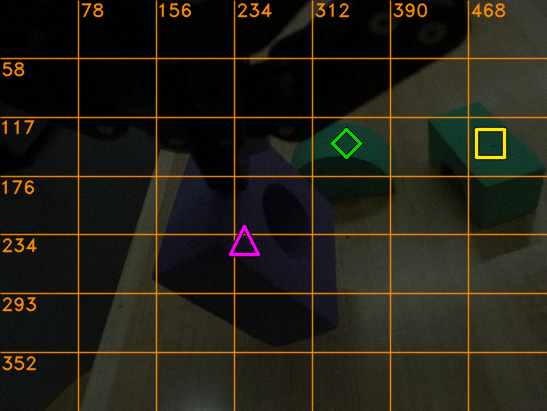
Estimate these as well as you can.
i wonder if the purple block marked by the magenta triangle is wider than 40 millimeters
yes
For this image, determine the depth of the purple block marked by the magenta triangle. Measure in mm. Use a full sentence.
The distance between the lens and the purple block marked by the magenta triangle is 158 millimeters.
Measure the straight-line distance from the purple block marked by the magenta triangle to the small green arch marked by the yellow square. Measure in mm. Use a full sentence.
Measured point to point, the purple block marked by the magenta triangle and the small green arch marked by the yellow square are 175 millimeters apart.
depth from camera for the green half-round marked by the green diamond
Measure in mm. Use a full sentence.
The green half-round marked by the green diamond is at a depth of 284 millimeters.
